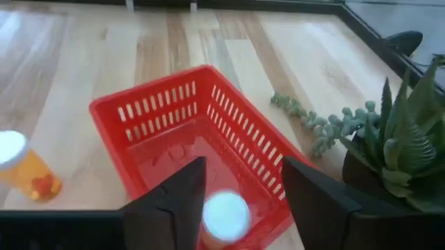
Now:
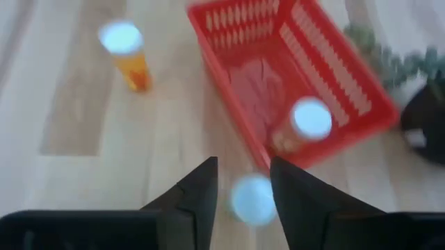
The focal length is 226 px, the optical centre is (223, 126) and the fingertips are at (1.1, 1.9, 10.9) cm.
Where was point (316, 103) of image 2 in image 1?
[232, 191]
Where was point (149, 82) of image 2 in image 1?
[58, 186]
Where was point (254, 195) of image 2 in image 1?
out of view
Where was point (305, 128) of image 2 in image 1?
[217, 231]
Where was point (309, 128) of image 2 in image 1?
[221, 230]
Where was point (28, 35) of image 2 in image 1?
out of view
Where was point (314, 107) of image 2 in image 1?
[229, 196]
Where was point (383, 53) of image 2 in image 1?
[310, 117]
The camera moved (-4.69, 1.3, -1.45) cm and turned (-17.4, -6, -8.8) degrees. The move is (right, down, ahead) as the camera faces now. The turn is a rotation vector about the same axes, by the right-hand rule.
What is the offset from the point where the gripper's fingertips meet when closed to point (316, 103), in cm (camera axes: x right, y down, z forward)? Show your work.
Same point in image 1: (232, 191)
Lens distortion: small
With the camera's turn undone = (232, 191) rotated by (17.4, 6, 8.8) degrees = (251, 123)
Shift in x = 251 - 316 = -65 px
Pixels from centre = 251 - 223 = 28 px
Depth = (focal length * move right - pixels from centre * move ahead) / shift = (226 * (-4.69) - 28 * (-1.45)) / (-65) = (-1059.94 - (-40.6)) / (-65) = -1019.34 / (-65) = 15.7 cm
Right of the camera = (x - centre x) * depth / focal length = (316 - 223) * 15.7 / 226 = 6.5 cm
Down from the camera = (y - centre y) * depth / focal length = (103 - 126) * 15.7 / 226 = -1.6 cm
From the fingertips = (right, down, depth) - fingertips = (6.5, -1.6, 15.7) - (1.1, 1.9, 10.9) = (5.4, -3.5, 4.8) cm
If I closed now, would that point be between the fingertips? no
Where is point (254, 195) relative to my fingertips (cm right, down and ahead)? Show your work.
Same point in image 1: out of view, so can't triangulate
Estimated depth ~ 14.6 cm
Right of the camera = (x - centre x) * depth / focal length = (254 - 223) * 14.6 / 226 = 2.0 cm
Down from the camera = (y - centre y) * depth / focal length = (195 - 126) * 14.6 / 226 = 4.5 cm
From the fingertips = (right, down, depth) - fingertips = (2.0, 4.5, 14.6) - (1.1, 1.9, 10.9) = (0.9, 2.6, 3.7) cm
If I closed now, would that point be between the fingertips? no
